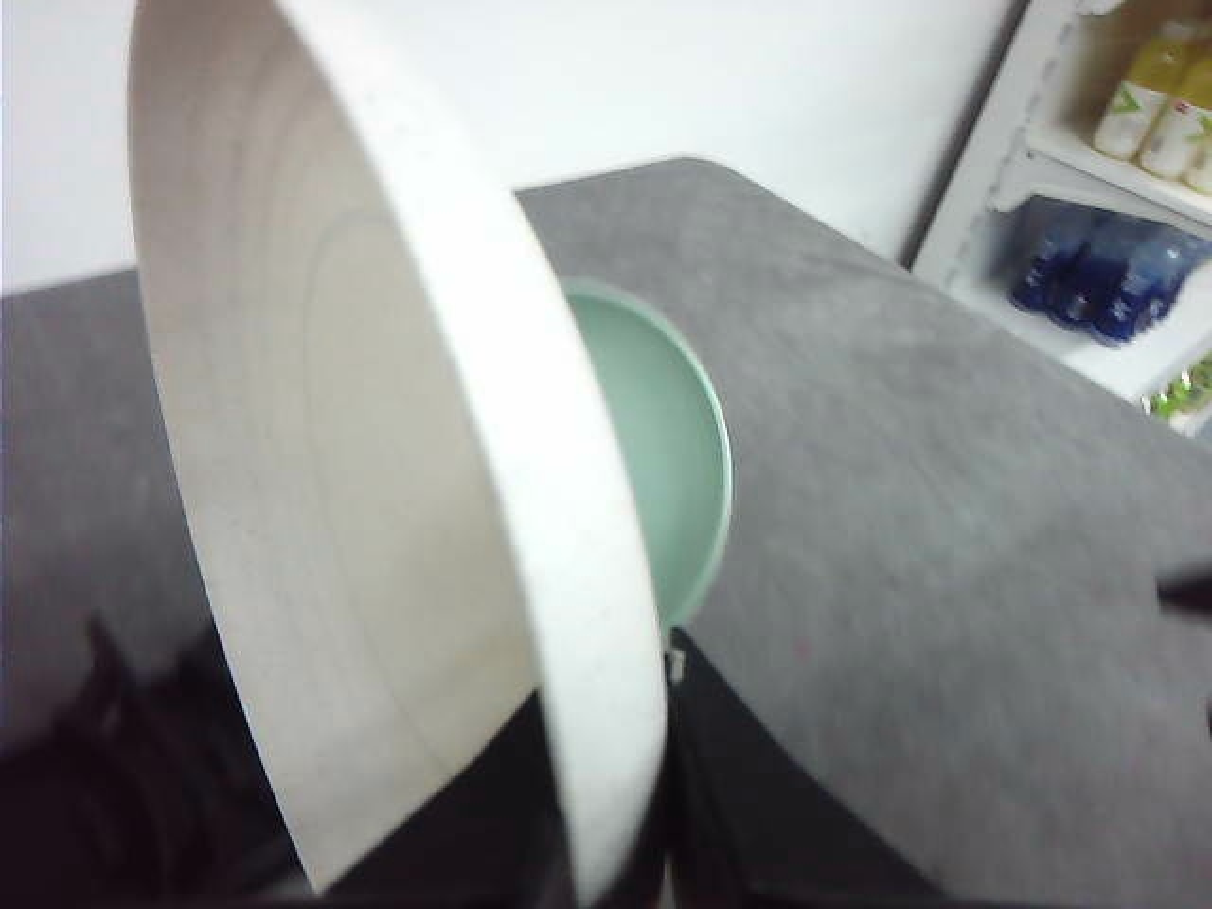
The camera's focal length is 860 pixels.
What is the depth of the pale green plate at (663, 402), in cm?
42.1
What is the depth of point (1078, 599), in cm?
56.8
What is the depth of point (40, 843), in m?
0.335
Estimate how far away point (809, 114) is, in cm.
101.4
